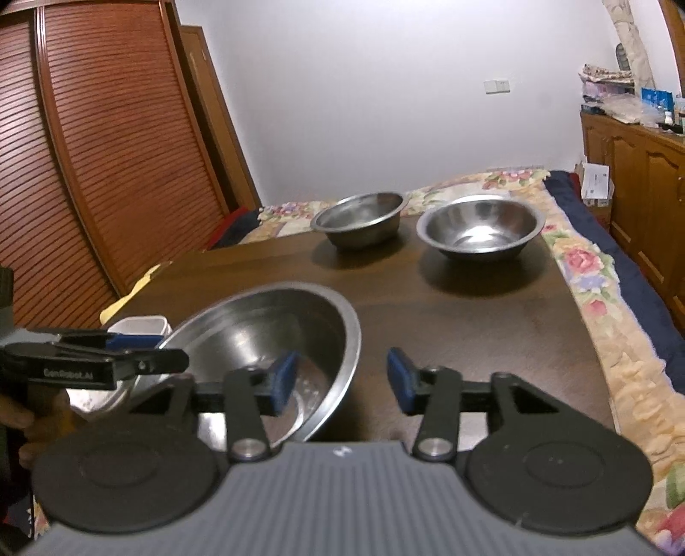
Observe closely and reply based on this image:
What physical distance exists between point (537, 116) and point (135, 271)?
2.394 m

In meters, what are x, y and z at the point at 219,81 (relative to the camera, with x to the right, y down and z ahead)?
(-1.013, -1.620, 2.054)

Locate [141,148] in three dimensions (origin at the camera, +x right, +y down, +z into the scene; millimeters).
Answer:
(-804, -523, 983)

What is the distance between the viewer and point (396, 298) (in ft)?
0.948

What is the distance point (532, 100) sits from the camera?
1563 millimetres

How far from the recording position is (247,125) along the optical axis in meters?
2.231

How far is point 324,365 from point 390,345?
6.8cm

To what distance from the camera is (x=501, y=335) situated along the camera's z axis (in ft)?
0.688

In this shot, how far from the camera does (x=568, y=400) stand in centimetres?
14.5

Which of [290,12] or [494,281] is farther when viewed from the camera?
[290,12]

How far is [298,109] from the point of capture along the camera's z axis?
2.063 metres

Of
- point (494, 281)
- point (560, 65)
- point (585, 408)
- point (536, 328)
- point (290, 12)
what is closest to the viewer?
point (585, 408)

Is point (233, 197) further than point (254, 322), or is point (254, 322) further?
point (233, 197)

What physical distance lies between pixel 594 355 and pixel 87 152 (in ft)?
4.310

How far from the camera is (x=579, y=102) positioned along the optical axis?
1423mm

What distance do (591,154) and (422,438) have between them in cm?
230.0

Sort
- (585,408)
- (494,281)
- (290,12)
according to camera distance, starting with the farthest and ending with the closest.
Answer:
(290,12), (494,281), (585,408)

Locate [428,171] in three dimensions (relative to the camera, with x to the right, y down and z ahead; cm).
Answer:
(58.8, -76.7, 207.3)

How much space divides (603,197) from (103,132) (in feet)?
8.056

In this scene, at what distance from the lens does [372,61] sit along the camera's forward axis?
1.738 metres

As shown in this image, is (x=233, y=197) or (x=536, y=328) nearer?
(x=536, y=328)

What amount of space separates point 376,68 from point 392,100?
0.254 m

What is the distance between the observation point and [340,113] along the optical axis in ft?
6.593
